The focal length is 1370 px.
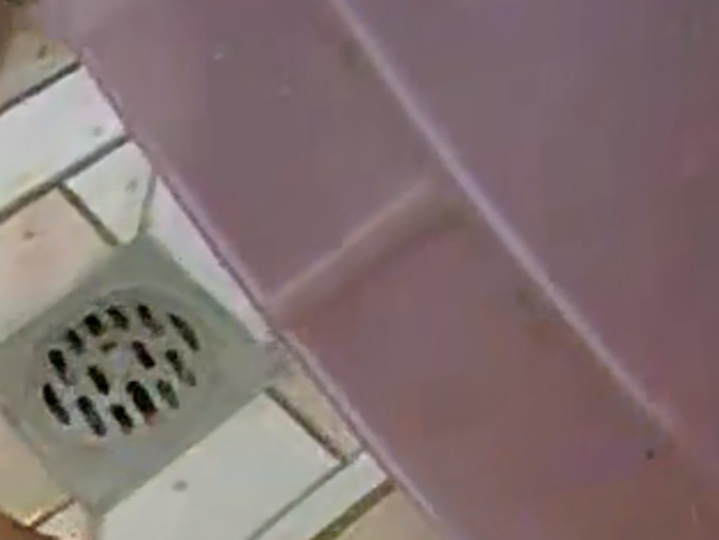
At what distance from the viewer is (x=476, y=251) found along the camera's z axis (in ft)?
1.926

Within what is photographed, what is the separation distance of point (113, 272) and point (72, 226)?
3.0cm

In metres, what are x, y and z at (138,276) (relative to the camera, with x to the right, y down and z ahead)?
(-0.105, 0.003, 0.655)

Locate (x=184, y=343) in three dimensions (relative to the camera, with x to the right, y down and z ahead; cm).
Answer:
(-8.0, 3.4, 62.8)

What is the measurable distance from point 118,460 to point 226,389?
2.22 inches

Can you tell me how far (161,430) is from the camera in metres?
0.602

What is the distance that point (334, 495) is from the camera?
570 millimetres

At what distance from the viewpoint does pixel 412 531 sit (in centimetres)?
54.7

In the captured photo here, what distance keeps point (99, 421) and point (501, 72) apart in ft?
0.843

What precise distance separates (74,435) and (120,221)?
0.368ft

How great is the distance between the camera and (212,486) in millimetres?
584

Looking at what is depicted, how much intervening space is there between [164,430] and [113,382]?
0.143ft

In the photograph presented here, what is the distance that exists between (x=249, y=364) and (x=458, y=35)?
0.192 meters

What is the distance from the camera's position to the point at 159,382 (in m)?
0.616

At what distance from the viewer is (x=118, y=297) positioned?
649 mm

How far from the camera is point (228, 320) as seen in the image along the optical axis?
631mm

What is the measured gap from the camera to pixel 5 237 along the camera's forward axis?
2.204 feet

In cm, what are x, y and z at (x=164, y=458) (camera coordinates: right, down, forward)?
(-8.4, 8.1, 59.1)
